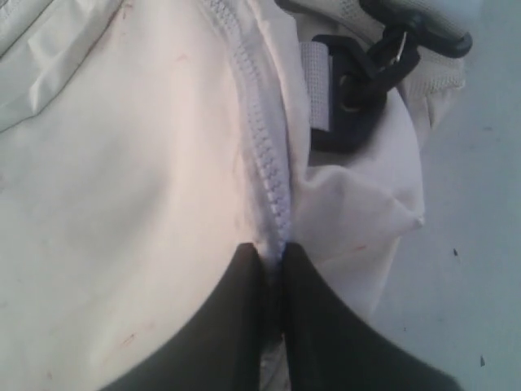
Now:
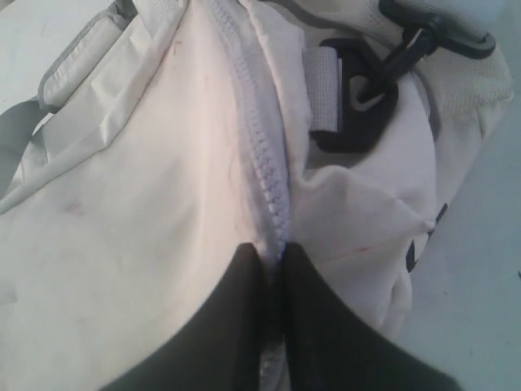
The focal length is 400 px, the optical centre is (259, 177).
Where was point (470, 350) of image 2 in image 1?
[404, 325]
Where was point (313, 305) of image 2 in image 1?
on the gripper
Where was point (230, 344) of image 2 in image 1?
on the gripper
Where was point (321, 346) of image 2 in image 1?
on the gripper
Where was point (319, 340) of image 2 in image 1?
on the gripper
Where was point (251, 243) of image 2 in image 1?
moved
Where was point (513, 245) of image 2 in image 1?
[451, 223]
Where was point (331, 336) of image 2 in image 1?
on the gripper
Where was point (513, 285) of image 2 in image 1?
[449, 262]
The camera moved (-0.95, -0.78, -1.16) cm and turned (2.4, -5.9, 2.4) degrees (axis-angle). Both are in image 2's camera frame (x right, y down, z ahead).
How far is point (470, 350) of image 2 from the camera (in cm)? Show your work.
In image 1: (404, 325)
Lens distortion: small
Without the rotation = (404, 325) rotated by (-2.4, 5.9, -2.4) degrees = (462, 344)
Shift in x = 462 − 470 = -8 px, too small to triangulate
Estimated depth ≈ 22.7 cm
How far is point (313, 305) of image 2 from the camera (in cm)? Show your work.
In image 1: it moves with the camera, so can't triangulate
Estimated depth ≈ 8.3 cm
